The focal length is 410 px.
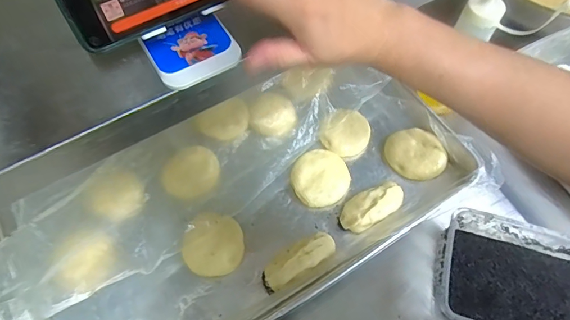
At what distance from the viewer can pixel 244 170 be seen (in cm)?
61.2

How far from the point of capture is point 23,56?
1.178 feet

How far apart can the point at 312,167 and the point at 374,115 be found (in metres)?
0.151

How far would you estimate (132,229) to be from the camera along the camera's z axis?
53.8 cm

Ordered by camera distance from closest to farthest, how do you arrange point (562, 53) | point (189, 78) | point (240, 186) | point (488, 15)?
point (189, 78) < point (488, 15) < point (240, 186) < point (562, 53)

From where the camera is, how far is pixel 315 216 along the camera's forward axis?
0.590m

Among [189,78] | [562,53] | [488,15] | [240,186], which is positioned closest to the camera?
[189,78]

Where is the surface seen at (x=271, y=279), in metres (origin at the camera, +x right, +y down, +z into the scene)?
(-0.017, 0.150, 0.524)

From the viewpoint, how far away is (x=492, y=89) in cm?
30.5

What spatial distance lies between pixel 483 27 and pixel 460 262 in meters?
0.301

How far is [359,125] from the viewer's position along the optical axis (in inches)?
25.14

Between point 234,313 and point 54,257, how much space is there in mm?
224

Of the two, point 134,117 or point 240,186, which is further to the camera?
point 240,186

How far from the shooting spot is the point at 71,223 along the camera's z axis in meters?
0.463

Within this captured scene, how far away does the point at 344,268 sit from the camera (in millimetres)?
520

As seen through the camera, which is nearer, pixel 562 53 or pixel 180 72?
pixel 180 72

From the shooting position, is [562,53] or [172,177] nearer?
[172,177]

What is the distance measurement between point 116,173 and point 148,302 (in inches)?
6.87

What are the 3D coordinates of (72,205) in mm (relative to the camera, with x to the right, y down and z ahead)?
(-243, 52, 469)

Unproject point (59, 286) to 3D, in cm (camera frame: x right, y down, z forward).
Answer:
(-23.3, 13.0, 42.5)

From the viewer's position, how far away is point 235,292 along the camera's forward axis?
0.542 metres

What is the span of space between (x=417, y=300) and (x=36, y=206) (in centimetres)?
53.9

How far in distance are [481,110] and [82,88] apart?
322mm
